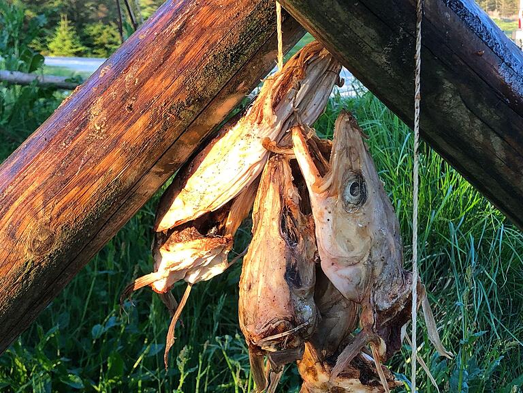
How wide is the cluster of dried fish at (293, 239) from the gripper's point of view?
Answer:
33.0 cm
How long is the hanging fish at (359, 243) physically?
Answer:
30.7 cm
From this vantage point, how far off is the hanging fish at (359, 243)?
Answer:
88.4 cm
